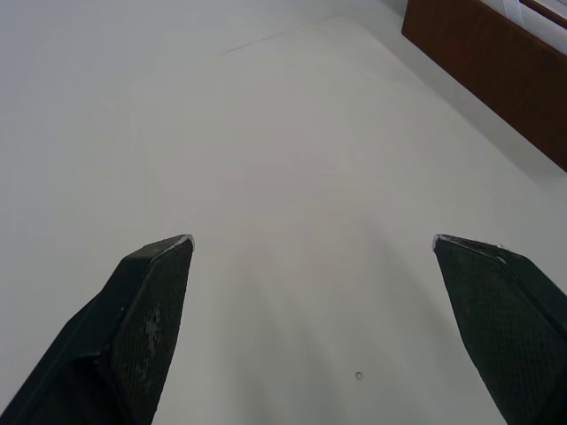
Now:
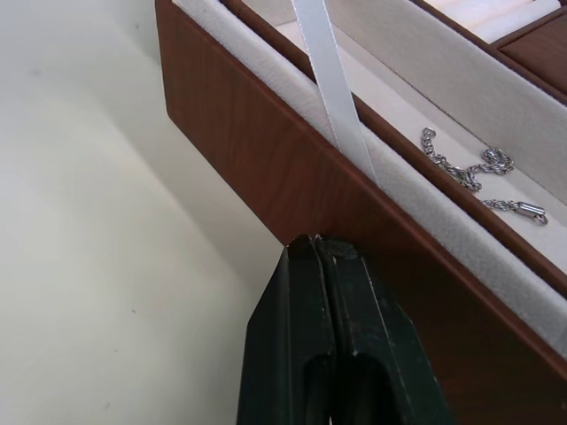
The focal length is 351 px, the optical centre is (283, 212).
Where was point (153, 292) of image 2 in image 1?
[497, 201]
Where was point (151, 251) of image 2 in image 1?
[489, 180]
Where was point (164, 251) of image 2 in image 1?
[497, 181]
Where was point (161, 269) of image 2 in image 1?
[498, 190]
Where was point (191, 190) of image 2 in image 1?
[504, 149]
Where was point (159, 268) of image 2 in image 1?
[496, 189]
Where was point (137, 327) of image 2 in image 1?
[493, 216]
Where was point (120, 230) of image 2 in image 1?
[468, 168]
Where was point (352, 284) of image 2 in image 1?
on the gripper
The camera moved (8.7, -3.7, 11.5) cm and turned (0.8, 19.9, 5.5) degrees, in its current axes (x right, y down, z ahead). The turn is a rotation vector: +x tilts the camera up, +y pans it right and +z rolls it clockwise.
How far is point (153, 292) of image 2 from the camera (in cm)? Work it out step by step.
Match in image 1: (497, 201)
Lens distortion: small
Corrected for the turn = (497, 201) rotated by (-0.8, -19.9, -5.5) degrees = (353, 195)
Shift in x = 353 - 153 = 200 px
Pixels from centre = 353 - 283 = 70 px
Depth = (focal length * move right - pixels from centre * move ahead) / shift = (351 * 8.7 - 70 * 11.5) / 200 = (3053.7 - 805) / 200 = 2248.7 / 200 = 11.2 cm
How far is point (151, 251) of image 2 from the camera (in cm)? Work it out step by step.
Match in image 1: (489, 180)
Lens distortion: small
Corrected for the turn = (489, 180) rotated by (-0.8, -19.9, -5.5) degrees = (345, 177)
Shift in x = 345 - 151 = 194 px
Pixels from centre = 345 - 283 = 62 px
Depth = (focal length * move right - pixels from centre * move ahead) / shift = (351 * 8.7 - 62 * 11.5) / 194 = (3053.7 - 713) / 194 = 2340.7 / 194 = 12.1 cm
